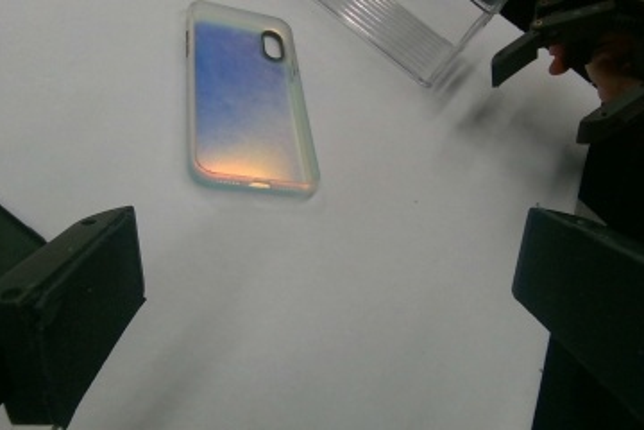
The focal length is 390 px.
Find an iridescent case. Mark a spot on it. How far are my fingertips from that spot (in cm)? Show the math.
Where the fingertips would meet: at (320, 222), depth ≈ 11.2 cm
Iridescent case: at (251, 99), depth ≈ 24.8 cm
Forward = object depth - fingertip depth = 24.8 - 11.2 = 13.6 cm
Right of the fingertips ≈ -3.2 cm
Down from the fingertips ≈ -7.6 cm
Total distance = √(forward² + right² + down²) = √(13.6² + (-3.2)² + (-7.6)²) = 15.9 cm
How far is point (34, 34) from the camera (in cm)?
21.3
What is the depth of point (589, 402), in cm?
22.8
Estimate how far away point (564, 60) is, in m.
0.300
